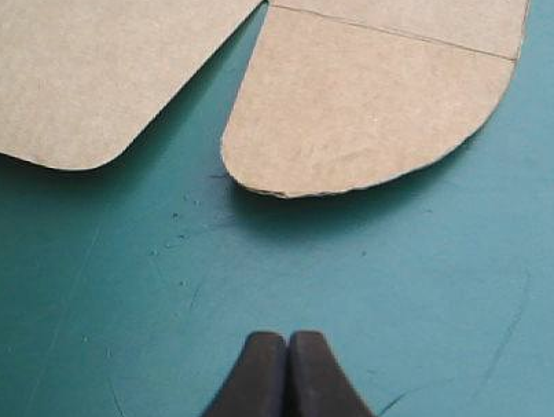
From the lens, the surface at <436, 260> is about 9.5in away.
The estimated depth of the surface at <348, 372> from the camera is 9.0in.
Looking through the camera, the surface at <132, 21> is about 10.7in away.
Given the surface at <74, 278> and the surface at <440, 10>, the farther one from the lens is the surface at <440, 10>.
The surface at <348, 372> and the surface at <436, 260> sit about 2.0in from each other.
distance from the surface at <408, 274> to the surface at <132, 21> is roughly 5.8in
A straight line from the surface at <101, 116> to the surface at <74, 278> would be 2.3in long.
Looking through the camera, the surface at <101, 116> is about 9.7in away.
